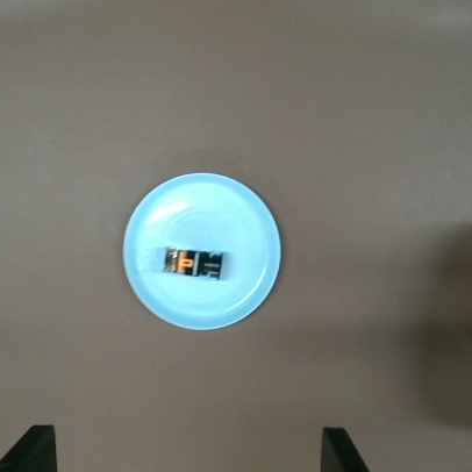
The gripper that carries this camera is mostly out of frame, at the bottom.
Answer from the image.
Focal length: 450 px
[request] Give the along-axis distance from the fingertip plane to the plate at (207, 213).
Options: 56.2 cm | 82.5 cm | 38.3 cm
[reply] 38.3 cm
